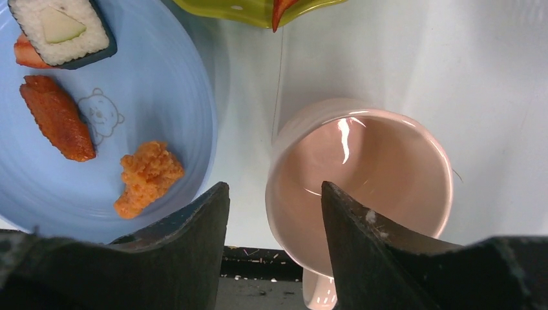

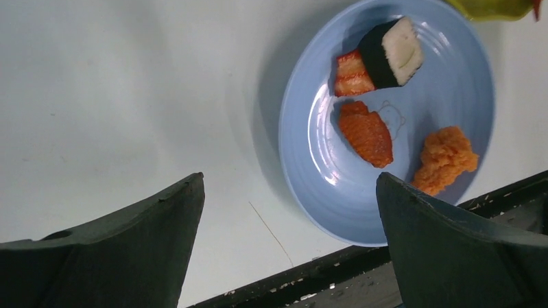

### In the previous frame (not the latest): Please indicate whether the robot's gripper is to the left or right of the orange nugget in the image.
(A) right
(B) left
(A)

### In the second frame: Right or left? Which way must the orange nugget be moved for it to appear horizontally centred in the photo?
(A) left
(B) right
(A)

